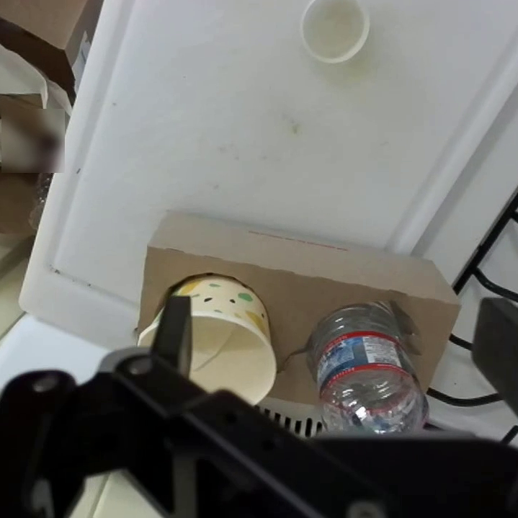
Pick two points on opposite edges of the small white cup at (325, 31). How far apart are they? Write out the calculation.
Physical size ≈ 4.5 cm
Edges: (301, 31), (369, 31)
Size in pixels = 369 - 301 = 68 px
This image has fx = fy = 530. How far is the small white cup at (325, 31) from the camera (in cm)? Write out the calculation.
Distance from the camera = focal length · physical size / size in pixels = 530 · 4.5 / 68 = 35.1 cm
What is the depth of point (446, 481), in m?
0.085
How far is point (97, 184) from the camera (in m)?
0.420
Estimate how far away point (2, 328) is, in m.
0.592
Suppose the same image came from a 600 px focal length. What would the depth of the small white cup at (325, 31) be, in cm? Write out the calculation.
Distance from the camera = focal length · physical size / size in pixels = 600 · 4.5 / 68 = 39.7 cm
